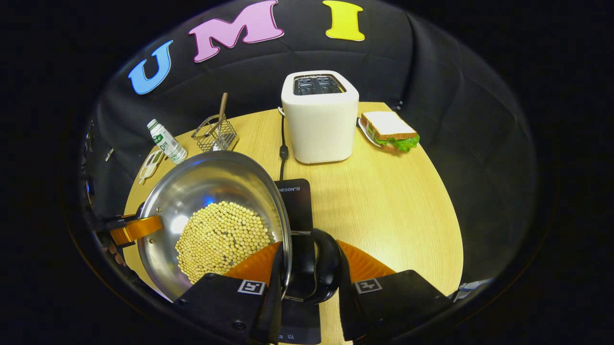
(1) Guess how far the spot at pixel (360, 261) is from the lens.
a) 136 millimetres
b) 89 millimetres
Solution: b) 89 millimetres
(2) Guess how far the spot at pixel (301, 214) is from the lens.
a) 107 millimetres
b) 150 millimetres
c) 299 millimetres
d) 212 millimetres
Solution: d) 212 millimetres
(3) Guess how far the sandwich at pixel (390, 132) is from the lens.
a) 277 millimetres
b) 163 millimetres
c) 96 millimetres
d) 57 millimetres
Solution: a) 277 millimetres
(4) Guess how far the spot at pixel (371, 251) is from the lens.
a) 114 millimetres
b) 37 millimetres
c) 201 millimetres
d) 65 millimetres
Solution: c) 201 millimetres
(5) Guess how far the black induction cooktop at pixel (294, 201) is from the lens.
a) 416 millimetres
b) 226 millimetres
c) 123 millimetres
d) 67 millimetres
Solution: b) 226 millimetres
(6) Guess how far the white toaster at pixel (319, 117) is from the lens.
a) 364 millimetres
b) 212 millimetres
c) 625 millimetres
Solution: b) 212 millimetres
